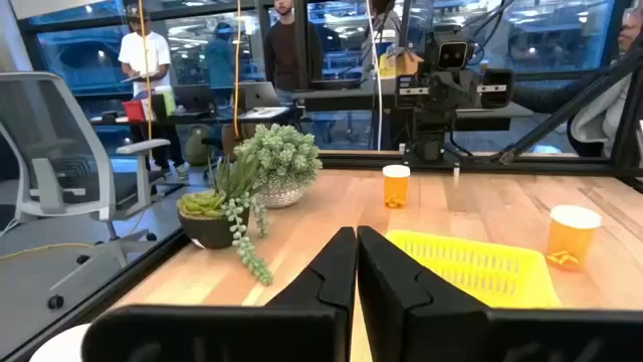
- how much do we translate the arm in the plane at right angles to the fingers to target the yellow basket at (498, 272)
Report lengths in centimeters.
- Right: 17.2 cm / down: 14.7 cm
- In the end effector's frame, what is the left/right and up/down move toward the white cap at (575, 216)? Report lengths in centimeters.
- Right: 27.3 cm / down: 10.4 cm
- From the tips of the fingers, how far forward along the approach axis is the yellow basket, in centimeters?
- 19.1 cm
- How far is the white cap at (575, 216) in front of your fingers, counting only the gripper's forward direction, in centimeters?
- 23.6 cm
